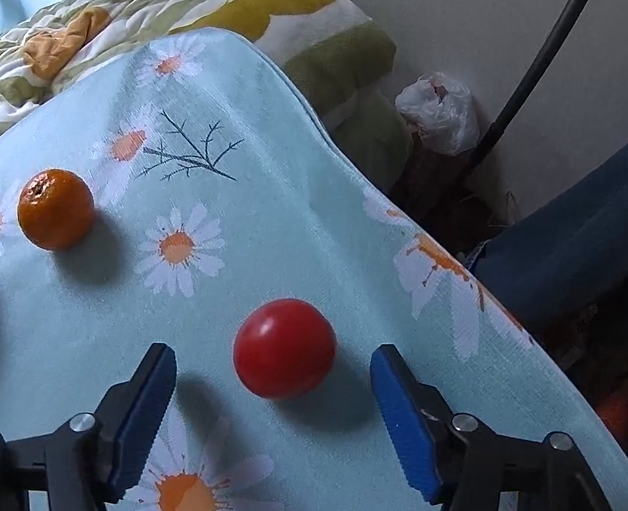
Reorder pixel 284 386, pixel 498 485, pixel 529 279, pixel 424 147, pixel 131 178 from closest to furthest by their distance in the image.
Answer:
pixel 498 485 → pixel 284 386 → pixel 131 178 → pixel 529 279 → pixel 424 147

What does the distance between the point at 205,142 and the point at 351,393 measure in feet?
0.438

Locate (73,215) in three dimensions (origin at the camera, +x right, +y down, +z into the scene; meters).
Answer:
(-0.100, -0.017, 0.125)

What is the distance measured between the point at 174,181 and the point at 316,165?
73 millimetres

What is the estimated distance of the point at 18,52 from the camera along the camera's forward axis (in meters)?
0.450

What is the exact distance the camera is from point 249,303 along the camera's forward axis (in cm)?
13.2

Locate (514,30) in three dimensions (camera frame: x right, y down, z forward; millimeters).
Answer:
(313, -331, 394)

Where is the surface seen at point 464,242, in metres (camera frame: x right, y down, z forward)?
(0.283, -0.025, 0.631)

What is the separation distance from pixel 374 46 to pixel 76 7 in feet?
2.755

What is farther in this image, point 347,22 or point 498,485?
point 347,22

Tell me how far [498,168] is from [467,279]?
63.2 cm

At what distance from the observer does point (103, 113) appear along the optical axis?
7.02 inches

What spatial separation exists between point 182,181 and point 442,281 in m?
0.123

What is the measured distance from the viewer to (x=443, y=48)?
0.527 m

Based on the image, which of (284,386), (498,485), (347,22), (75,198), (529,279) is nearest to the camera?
(498,485)

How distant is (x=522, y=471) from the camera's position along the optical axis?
5.8 centimetres

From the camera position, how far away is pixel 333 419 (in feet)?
0.378

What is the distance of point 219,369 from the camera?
0.396ft

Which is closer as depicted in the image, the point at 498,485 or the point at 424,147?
the point at 498,485

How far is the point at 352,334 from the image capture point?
0.129 meters

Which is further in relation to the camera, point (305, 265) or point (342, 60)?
point (342, 60)

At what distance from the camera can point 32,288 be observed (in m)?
0.129

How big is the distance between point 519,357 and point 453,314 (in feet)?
0.071
